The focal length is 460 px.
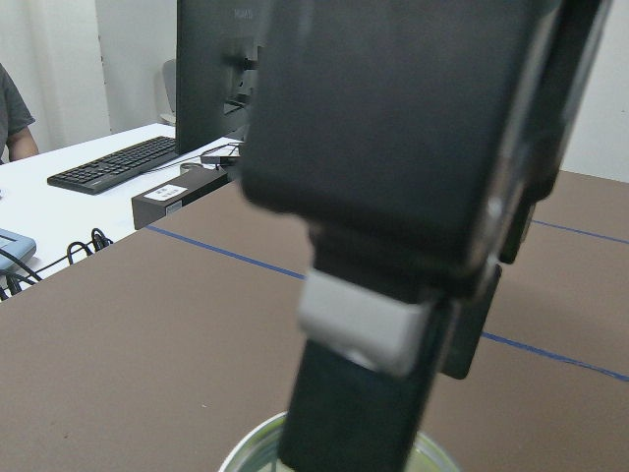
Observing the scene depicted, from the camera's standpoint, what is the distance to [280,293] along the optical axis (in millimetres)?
583

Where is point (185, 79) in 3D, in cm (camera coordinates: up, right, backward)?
(30.0, -24.4, -86.2)

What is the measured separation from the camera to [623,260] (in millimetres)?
744

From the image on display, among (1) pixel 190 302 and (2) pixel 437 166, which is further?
(1) pixel 190 302

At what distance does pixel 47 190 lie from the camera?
40.74 inches

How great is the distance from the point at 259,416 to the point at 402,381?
0.37m

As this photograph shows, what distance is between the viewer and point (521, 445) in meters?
0.41

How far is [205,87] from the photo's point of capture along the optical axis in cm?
94.7

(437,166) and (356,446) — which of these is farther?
(356,446)

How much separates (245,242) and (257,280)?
109 millimetres

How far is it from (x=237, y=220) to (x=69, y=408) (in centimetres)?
40.9

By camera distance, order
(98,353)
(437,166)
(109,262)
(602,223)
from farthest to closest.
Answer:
1. (602,223)
2. (109,262)
3. (98,353)
4. (437,166)

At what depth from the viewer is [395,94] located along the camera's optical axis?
0.199ft

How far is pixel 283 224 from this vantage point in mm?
759

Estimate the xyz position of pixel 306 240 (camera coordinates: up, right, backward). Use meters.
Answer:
(-0.004, -0.013, -0.717)

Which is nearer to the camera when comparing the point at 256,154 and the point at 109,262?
the point at 256,154

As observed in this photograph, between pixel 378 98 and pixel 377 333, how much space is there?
35 mm

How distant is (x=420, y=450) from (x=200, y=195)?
867 millimetres

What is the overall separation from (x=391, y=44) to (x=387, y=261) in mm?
30

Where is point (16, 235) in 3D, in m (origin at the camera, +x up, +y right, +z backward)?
(0.004, -0.518, -0.789)

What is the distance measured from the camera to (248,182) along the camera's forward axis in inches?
2.80

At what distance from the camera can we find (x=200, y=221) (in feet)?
2.44

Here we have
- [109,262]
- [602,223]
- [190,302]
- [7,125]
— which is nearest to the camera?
[190,302]
